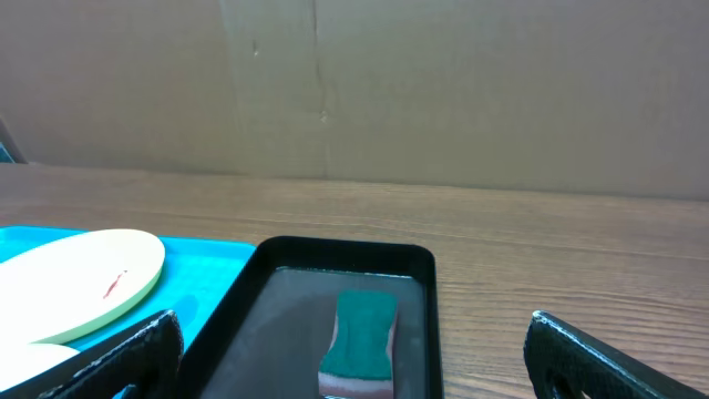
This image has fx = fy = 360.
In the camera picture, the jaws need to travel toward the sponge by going down.
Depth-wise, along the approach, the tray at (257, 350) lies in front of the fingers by 6.1 in.
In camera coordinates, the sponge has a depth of 10.1 in.
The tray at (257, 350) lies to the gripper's left.
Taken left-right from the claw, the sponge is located 0.1 in to the right.
